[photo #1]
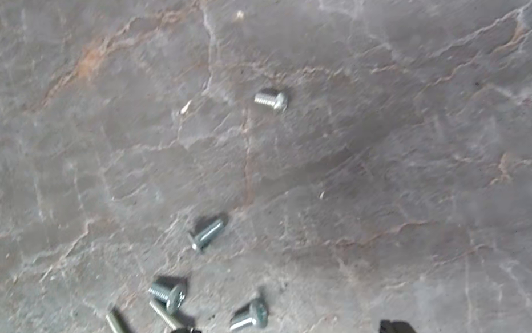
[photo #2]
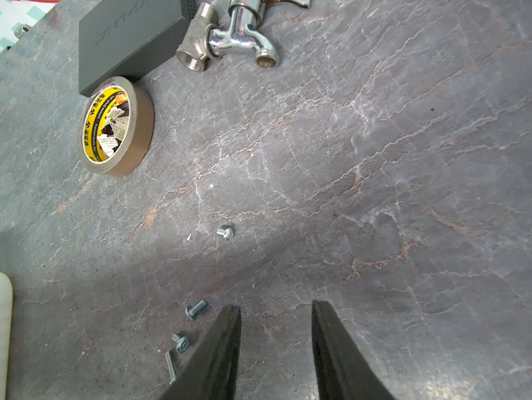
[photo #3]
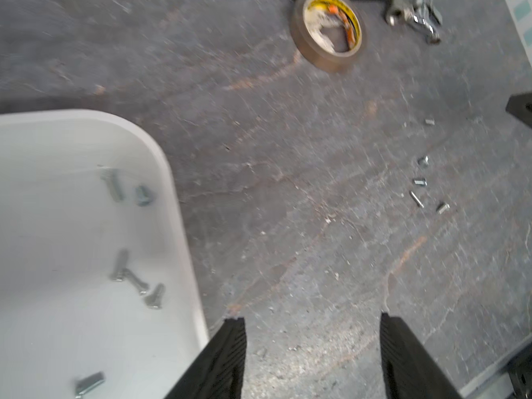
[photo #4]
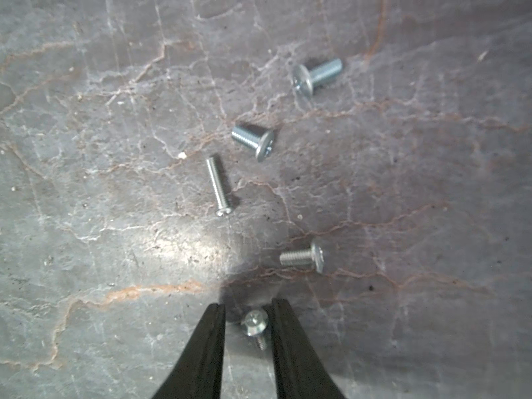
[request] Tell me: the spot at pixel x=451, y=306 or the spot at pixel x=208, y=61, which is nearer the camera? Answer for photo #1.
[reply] the spot at pixel x=451, y=306
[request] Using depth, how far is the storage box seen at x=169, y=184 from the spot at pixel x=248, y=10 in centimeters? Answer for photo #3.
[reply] 23.0 centimeters
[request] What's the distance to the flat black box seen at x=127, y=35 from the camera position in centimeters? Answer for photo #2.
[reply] 24.5 centimeters
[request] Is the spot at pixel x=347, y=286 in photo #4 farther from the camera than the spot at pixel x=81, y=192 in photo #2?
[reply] no
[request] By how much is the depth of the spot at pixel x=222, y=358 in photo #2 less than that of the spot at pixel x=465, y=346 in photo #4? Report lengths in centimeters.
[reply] 2.1 centimeters
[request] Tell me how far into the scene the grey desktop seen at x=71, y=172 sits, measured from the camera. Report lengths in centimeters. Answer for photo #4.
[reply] 9.7 centimeters
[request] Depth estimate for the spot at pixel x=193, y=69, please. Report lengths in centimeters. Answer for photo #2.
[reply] 22.1 centimeters
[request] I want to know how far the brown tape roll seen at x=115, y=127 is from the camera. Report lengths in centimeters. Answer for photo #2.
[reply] 23.8 centimeters
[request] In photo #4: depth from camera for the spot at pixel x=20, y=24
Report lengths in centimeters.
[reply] 8.8 centimeters
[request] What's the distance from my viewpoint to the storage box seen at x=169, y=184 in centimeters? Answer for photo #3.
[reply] 19.1 centimeters
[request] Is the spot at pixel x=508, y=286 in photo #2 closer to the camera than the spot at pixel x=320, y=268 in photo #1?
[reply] yes
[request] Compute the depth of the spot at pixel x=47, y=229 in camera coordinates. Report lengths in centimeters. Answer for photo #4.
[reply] 10.4 centimeters
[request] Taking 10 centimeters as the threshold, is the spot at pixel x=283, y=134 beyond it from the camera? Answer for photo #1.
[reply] yes
